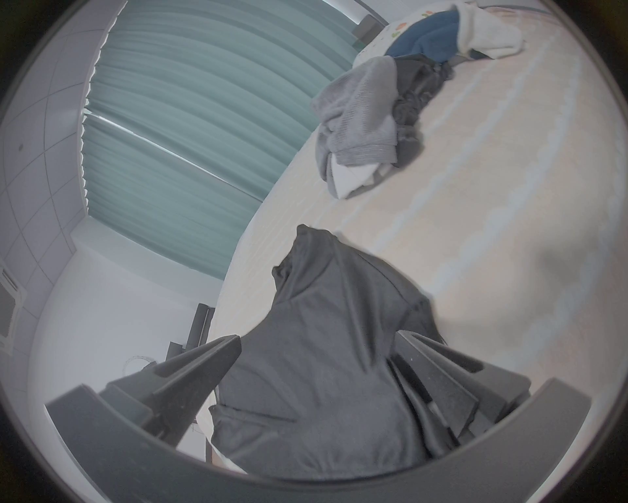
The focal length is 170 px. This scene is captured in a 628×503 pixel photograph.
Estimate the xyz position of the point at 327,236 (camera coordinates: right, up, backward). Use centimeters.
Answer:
(2.0, 2.0, -24.7)

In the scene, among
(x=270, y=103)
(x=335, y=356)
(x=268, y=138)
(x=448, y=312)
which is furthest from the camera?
(x=268, y=138)

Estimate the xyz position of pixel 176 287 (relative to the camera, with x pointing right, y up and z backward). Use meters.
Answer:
(-1.995, -0.530, -2.012)

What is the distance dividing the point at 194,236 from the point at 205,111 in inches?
55.75

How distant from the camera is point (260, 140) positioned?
112.2cm

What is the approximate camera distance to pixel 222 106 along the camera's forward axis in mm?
889

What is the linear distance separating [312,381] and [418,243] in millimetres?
182

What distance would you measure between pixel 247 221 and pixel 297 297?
1.63m

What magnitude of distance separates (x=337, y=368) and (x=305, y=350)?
59 mm

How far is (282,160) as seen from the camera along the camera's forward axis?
1.26 metres

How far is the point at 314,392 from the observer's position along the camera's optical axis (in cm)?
14.9

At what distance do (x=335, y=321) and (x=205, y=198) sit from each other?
5.834ft

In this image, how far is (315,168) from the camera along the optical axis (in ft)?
1.69

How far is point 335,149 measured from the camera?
0.668ft

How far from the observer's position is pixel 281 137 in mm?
1119

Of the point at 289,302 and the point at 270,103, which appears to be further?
the point at 270,103

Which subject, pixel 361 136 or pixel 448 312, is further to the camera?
pixel 361 136

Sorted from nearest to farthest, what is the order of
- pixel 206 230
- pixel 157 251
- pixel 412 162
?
1. pixel 412 162
2. pixel 206 230
3. pixel 157 251

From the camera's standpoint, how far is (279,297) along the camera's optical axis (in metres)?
0.31

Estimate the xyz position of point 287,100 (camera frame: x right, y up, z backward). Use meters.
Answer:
(-0.180, 1.029, -0.918)

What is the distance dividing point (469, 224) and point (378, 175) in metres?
0.14

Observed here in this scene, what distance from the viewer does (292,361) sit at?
20.3cm
